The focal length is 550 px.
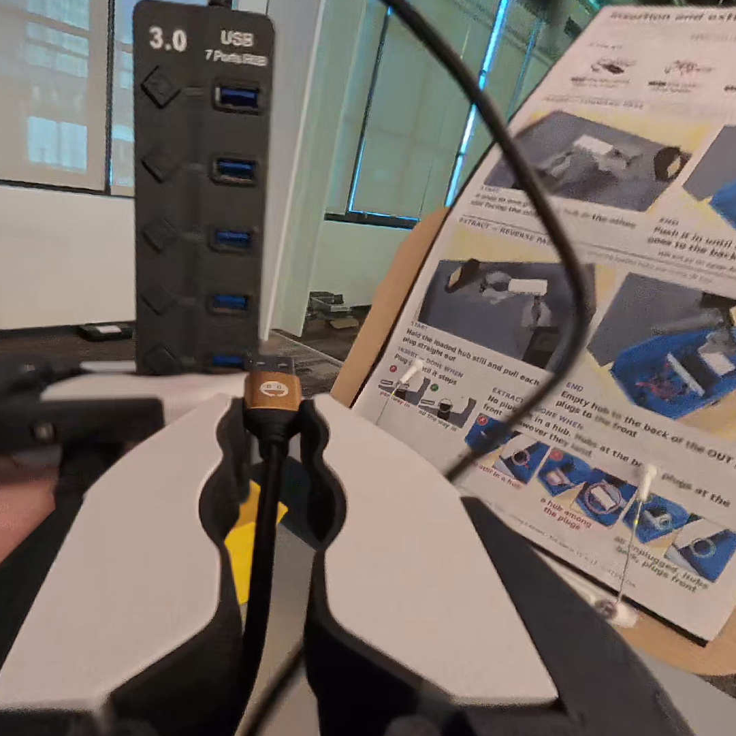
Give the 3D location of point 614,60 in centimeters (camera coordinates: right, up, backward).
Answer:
(18.6, 23.7, -50.6)

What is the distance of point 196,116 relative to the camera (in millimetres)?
184

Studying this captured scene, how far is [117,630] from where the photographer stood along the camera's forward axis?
6.3cm

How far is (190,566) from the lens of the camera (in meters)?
0.075

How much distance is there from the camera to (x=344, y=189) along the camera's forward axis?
4551mm

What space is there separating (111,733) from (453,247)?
17.76 inches

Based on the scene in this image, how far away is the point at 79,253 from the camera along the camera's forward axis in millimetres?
2839

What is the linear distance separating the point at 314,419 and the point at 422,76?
5277 millimetres

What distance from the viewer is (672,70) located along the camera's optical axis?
0.480 metres

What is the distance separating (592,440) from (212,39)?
327mm

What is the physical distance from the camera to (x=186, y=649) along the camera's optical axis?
0.063 meters

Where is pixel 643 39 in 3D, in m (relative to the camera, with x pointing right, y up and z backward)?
(0.208, 0.252, -0.510)

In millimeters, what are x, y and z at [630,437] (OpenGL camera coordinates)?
(163, -48, -383)

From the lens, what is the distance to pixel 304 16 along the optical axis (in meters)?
3.195

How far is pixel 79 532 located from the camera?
78 millimetres
